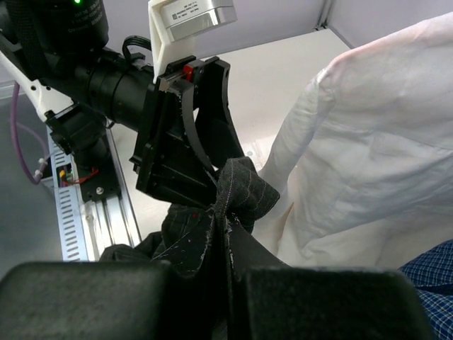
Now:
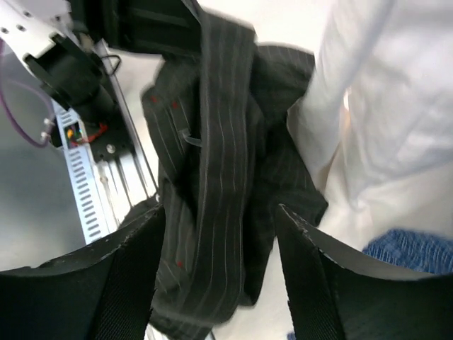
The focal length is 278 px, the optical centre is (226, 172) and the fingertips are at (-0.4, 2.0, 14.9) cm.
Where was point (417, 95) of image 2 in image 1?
[338, 177]
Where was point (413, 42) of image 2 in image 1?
[333, 146]
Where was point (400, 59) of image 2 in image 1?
[327, 154]
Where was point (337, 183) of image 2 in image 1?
[291, 235]
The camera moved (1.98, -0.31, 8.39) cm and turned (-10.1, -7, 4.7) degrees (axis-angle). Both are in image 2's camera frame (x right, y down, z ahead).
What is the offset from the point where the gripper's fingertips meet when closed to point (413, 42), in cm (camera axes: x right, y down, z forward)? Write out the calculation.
Match in image 1: (333, 146)
Lens distortion: small
With the camera's turn undone = (333, 146) rotated by (10.1, 7, -4.7) degrees = (374, 81)
Shift in x = 374 - 413 = -39 px
Pixels from centre = 374 - 226 = 148 px
Depth = (focal length × move right - pixels from centre × move ahead) / shift = (278 × 1.98 - 148 × 8.39) / (-39) = (550.44 - 1241.72) / (-39) = -691.28 / (-39) = 17.7 cm
Right of the camera ≈ 12.1 cm
Down from the camera ≈ -8.4 cm
Offset = (right, down, depth) - fingertips = (12.1, -8.4, 17.7) - (-0.4, 2.0, 14.9) = (12.5, -10.4, 2.8) cm
If I closed now, would that point be between the fingertips? no
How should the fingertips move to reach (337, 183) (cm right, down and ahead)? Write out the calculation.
Match in image 1: (291, 235)
Lens distortion: small
With the camera's turn undone = (291, 235) rotated by (10.1, 7, -4.7) degrees = (329, 179)
Shift in x = 329 - 337 = -8 px, too small to triangulate
Depth ≈ 34.8 cm
Right of the camera = (x - centre x) × depth / focal length = (337 - 226) × 34.8 / 278 = 13.9 cm
Down from the camera = (y - centre y) × depth / focal length = (183 - 172) × 34.8 / 278 = 1.4 cm
Offset = (right, down, depth) - fingertips = (13.9, 1.4, 34.8) - (-0.4, 2.0, 14.9) = (14.3, -0.6, 19.9) cm
If I closed now, would that point be between the fingertips? no
